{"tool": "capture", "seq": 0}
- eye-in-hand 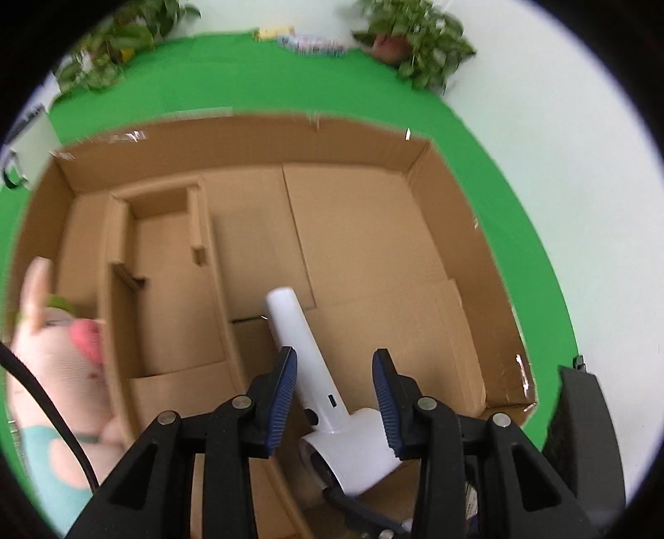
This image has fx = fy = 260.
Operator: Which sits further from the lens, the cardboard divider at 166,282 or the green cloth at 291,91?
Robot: The green cloth
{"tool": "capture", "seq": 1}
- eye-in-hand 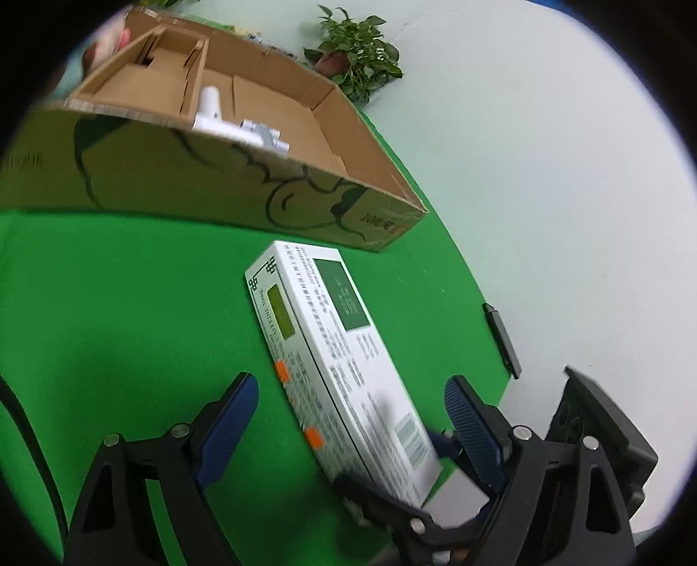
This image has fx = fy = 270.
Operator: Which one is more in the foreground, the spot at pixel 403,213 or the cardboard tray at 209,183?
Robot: The cardboard tray at 209,183
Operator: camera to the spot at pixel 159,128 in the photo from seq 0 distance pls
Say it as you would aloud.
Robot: Sixteen centimetres
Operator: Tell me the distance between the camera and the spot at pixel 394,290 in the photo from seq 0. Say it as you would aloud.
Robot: Twenty-five centimetres
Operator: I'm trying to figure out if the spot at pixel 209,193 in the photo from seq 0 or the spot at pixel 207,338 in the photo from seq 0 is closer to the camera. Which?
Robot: The spot at pixel 207,338 in the photo from seq 0
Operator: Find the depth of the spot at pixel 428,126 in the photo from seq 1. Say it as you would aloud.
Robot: Seventy-two centimetres
